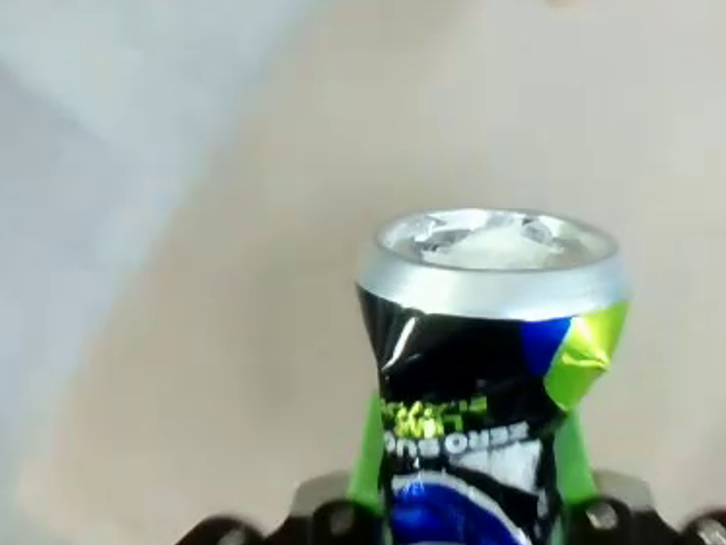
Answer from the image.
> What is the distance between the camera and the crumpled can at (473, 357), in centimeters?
about 11.2 cm
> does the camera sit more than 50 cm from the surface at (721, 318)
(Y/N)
N
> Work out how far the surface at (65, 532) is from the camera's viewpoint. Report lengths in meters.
about 0.268 m
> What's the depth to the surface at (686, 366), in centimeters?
about 23.2 cm
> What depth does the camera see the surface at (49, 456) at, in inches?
about 10.1 in
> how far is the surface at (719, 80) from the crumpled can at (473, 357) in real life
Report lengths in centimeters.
about 15.1 cm
